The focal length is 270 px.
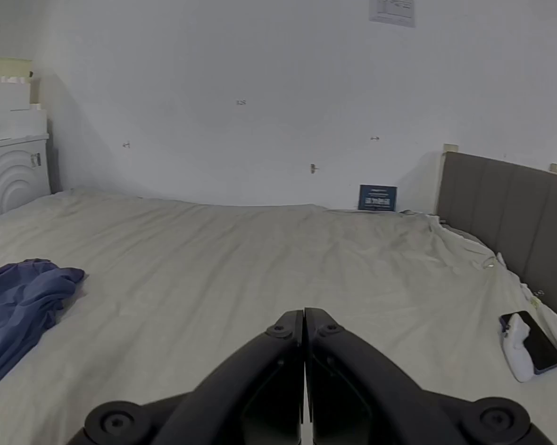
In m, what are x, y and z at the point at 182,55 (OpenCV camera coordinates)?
(-0.483, -0.777, 1.066)

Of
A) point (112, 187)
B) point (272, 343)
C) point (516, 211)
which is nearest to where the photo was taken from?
point (272, 343)

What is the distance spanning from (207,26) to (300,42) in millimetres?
455

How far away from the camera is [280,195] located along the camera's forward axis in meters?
1.23

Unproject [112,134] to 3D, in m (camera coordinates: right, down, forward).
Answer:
(-0.913, -0.448, 1.238)

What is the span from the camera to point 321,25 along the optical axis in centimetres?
95.2

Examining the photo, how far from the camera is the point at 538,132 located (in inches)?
36.44

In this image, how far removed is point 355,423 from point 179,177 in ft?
4.37

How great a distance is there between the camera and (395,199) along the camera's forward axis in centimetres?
116.6

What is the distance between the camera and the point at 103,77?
113.8 centimetres

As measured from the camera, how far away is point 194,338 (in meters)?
0.42

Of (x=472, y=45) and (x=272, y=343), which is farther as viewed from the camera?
(x=472, y=45)

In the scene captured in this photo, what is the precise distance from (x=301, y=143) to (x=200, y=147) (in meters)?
0.48

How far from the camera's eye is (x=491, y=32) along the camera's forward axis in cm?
80.6

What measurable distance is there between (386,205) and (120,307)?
1.11 metres

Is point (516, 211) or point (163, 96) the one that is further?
point (163, 96)

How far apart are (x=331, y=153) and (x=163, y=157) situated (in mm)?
817

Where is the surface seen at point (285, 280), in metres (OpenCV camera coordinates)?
(0.015, 0.134, 0.609)

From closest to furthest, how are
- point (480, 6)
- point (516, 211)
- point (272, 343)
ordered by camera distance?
point (272, 343) < point (516, 211) < point (480, 6)

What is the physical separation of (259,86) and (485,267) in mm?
1099

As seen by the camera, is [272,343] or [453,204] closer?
[272,343]

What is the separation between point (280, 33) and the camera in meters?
0.98

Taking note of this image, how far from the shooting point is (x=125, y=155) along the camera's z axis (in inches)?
49.83
